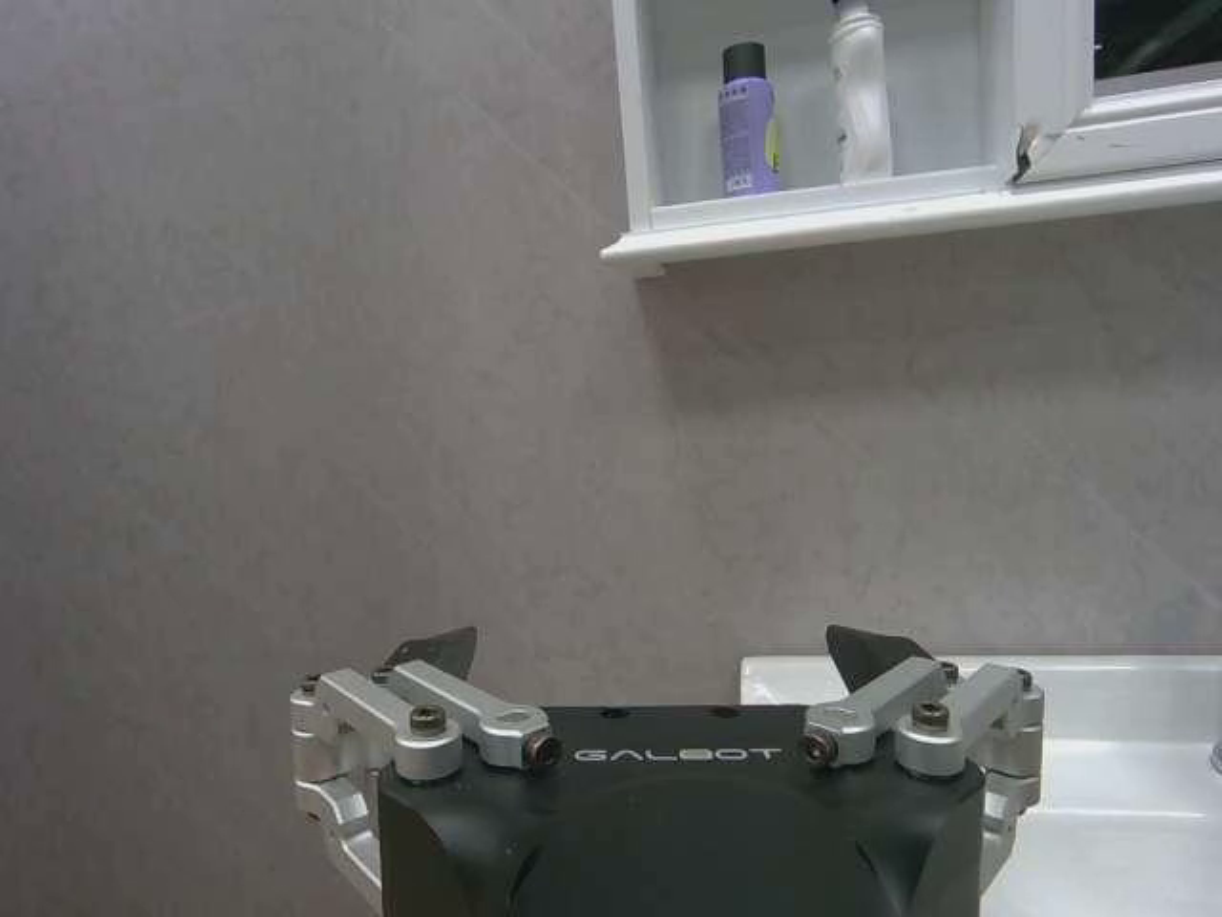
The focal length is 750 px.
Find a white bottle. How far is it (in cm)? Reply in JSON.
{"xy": [860, 67], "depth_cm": 55.2}
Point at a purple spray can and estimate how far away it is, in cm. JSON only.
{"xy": [745, 100], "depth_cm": 58.1}
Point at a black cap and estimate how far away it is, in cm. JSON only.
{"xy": [745, 58], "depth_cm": 58.2}
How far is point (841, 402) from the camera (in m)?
0.664
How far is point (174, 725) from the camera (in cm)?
87.6
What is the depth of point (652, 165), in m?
0.601
